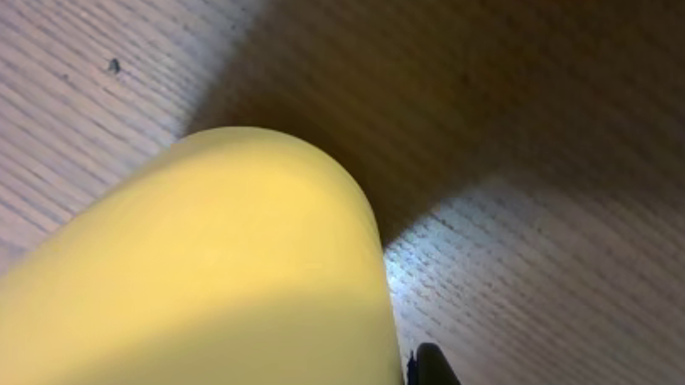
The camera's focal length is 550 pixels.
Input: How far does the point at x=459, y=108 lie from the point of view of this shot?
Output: About 0.106 metres.
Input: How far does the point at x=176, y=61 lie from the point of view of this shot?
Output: About 0.120 metres.
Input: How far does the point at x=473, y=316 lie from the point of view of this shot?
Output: About 0.136 metres.
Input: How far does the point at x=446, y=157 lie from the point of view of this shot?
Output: About 0.113 metres.
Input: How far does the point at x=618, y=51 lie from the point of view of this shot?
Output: About 0.091 metres.
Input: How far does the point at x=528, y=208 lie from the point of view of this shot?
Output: About 0.114 metres.
